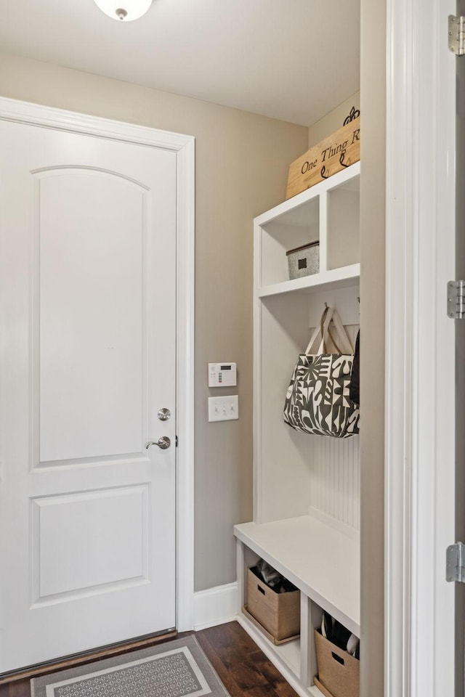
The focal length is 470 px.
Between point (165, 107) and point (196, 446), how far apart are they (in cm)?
158

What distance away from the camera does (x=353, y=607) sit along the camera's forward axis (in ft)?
5.24

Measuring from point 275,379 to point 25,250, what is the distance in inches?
50.0

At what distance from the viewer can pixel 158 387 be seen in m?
2.16

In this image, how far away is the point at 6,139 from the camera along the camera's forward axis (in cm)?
189

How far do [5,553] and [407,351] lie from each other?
1.75 m

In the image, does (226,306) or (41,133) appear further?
(226,306)

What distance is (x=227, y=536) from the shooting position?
2309 mm

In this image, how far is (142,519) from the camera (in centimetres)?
213

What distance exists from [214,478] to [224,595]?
57cm

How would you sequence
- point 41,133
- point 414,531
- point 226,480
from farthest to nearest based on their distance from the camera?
point 226,480 > point 41,133 > point 414,531

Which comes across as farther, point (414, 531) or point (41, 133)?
point (41, 133)

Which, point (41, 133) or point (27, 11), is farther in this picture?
point (41, 133)

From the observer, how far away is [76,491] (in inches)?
79.2

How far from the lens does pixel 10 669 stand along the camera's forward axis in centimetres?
188

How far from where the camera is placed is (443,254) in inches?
40.8

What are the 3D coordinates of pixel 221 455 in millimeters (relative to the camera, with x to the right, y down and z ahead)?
(-55, 521, 2289)

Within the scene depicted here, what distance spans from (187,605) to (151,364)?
1.12 meters

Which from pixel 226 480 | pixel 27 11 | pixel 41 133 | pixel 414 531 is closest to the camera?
pixel 414 531

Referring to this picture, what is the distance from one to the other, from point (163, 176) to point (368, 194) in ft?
4.17

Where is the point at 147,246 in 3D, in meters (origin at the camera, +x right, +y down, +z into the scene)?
(-0.39, -0.46, 2.14)

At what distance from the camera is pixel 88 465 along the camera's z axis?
6.67 feet

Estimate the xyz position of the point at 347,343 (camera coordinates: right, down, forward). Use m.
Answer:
(0.51, -0.02, 2.07)
